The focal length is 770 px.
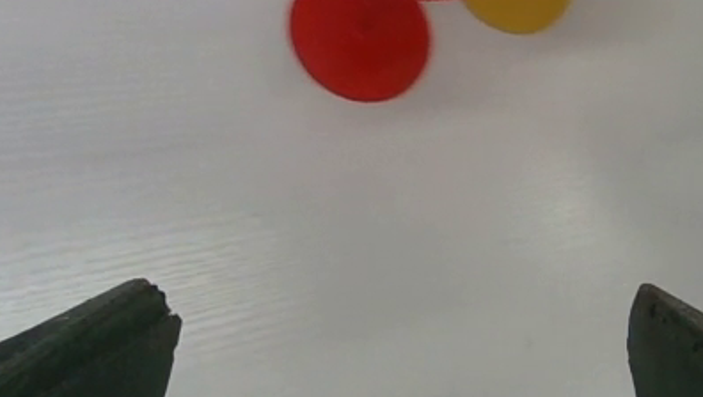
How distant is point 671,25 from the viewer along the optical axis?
0.439 metres

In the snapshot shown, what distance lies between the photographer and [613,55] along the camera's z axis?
42.4cm

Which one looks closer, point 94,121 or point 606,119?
point 94,121

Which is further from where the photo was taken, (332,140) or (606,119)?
(606,119)

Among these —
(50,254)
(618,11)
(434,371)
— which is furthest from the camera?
(618,11)

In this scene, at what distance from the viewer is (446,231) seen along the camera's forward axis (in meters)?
0.376

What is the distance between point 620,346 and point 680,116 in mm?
140

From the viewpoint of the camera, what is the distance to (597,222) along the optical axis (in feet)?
1.303

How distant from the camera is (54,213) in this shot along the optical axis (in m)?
0.338

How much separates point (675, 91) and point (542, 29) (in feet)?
0.289

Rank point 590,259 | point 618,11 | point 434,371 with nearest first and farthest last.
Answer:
point 434,371
point 590,259
point 618,11

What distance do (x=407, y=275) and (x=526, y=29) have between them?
15.3cm

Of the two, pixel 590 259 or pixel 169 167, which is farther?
pixel 590 259

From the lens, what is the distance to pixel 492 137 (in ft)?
1.294

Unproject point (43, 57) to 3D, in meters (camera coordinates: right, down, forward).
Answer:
(-0.134, -0.062, 0.352)

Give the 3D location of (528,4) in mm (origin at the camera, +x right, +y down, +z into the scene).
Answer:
(97, -106, 416)

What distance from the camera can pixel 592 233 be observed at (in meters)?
0.395

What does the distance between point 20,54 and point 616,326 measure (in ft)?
1.021

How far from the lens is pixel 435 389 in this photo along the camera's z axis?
1.170ft

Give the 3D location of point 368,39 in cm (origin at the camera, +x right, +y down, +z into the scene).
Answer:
(0.9, -7.9, 38.7)

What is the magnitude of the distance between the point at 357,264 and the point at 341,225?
0.020 m

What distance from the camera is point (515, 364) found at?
368mm
